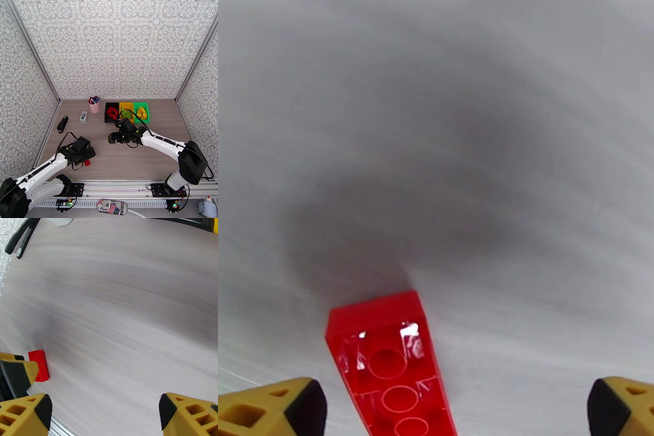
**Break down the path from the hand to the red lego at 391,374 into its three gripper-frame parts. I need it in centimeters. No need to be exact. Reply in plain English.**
Seen from the gripper's frame, the fingertips reach the red lego at 391,374 by moving 2 centimetres to the left, 0 centimetres up and 1 centimetre forward.

